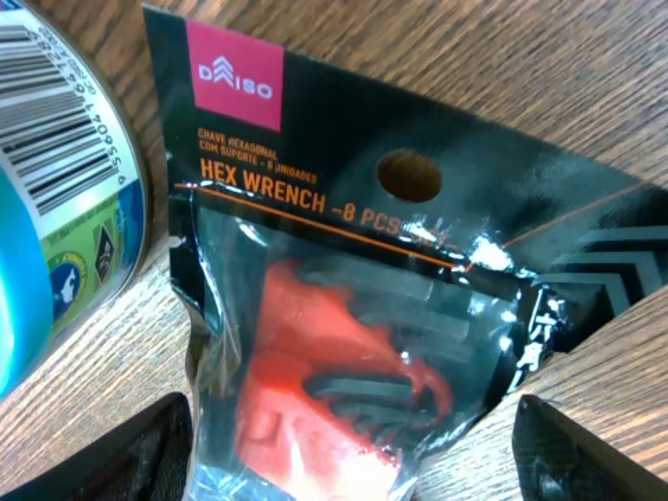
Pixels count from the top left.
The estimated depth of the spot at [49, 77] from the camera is 6.9 cm.
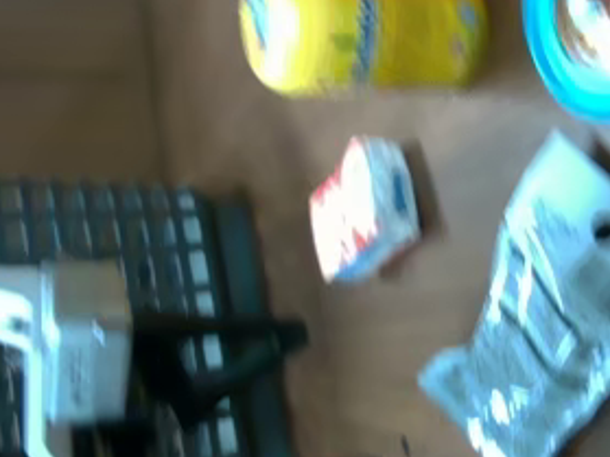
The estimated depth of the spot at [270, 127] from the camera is 57.6 cm.
